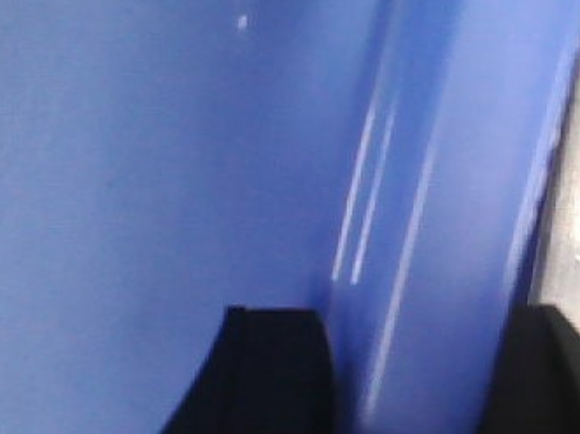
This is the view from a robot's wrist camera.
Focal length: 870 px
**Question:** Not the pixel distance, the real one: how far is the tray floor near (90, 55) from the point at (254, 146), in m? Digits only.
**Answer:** 0.040

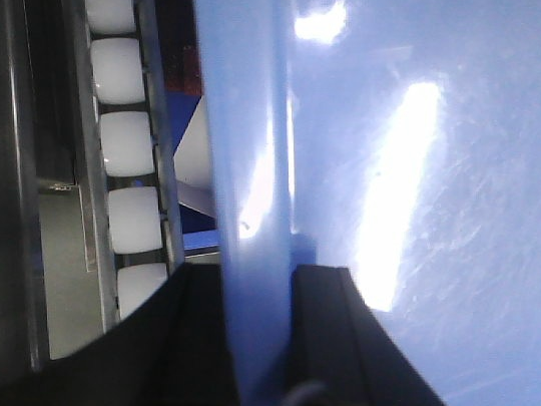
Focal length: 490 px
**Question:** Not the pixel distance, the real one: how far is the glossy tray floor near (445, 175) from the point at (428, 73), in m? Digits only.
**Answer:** 0.029

